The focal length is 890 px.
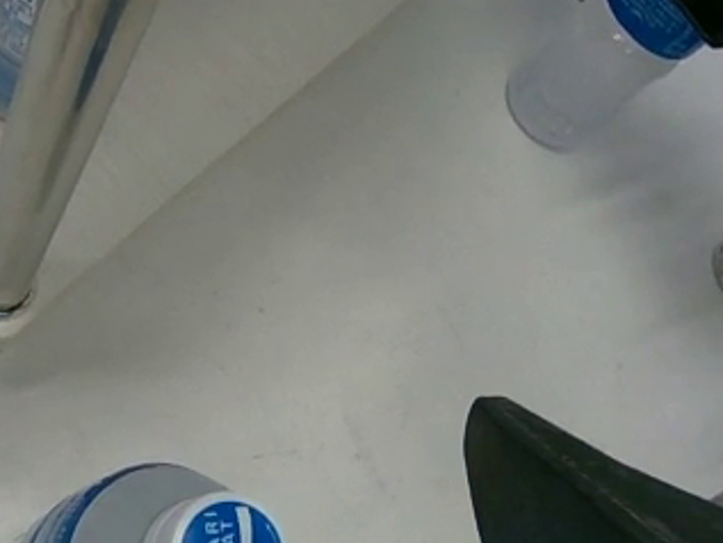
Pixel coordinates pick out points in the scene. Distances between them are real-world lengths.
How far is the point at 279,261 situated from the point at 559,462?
1.197 feet

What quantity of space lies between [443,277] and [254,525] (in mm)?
332

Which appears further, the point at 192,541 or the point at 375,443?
the point at 375,443

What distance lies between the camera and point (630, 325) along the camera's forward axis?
574 millimetres

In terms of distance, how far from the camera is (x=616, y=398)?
1.792 ft

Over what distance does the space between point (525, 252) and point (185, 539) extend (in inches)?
15.57

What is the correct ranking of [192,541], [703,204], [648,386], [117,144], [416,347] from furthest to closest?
1. [703,204]
2. [648,386]
3. [416,347]
4. [117,144]
5. [192,541]

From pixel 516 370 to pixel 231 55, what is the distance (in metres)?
0.237

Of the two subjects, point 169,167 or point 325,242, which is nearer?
point 169,167

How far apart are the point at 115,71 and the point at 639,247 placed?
1.533ft

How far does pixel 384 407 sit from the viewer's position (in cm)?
46.7

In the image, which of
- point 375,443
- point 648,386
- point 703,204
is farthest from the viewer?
point 703,204

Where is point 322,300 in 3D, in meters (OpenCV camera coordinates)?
(-0.021, 0.015, 0.474)

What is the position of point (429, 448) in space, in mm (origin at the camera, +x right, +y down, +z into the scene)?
(35, 92, 471)

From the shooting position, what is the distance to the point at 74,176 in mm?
243

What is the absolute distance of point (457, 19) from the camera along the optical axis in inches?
23.84

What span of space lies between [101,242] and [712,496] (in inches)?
15.57

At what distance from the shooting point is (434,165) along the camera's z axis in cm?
54.7

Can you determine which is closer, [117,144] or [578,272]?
[117,144]

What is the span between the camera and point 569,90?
1.843 feet

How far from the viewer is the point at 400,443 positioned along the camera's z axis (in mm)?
464

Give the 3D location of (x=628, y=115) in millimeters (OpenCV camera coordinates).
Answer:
(182, -107, 649)

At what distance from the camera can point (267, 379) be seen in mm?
441
